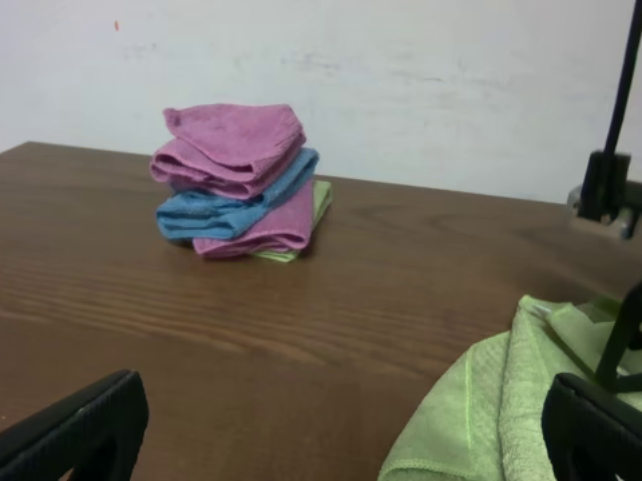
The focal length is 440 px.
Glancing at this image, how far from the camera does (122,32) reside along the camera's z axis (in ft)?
2.065

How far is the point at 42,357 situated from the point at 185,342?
100 mm

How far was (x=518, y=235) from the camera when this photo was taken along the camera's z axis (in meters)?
0.507

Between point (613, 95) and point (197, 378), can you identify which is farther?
point (613, 95)

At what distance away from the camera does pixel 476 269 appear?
0.441 meters

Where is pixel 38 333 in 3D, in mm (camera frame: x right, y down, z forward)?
(-217, 72, 342)

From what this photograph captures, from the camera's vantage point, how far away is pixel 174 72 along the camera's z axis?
0.639 m

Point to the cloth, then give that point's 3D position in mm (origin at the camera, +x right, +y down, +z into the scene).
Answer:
(519, 402), at (131, 107, 279)

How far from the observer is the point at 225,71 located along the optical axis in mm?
623

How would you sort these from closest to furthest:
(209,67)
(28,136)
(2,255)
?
(2,255) → (209,67) → (28,136)

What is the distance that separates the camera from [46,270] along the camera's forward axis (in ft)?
1.350

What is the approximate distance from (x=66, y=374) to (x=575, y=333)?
372mm

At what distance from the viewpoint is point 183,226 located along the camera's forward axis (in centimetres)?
42.2

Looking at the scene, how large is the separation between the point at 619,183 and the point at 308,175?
0.308 metres

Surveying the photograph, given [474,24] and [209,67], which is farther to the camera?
[209,67]

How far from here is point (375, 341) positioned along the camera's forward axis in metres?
0.347

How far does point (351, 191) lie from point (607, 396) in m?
0.521

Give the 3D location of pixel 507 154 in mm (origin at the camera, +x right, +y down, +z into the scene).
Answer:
(261, -121, 595)
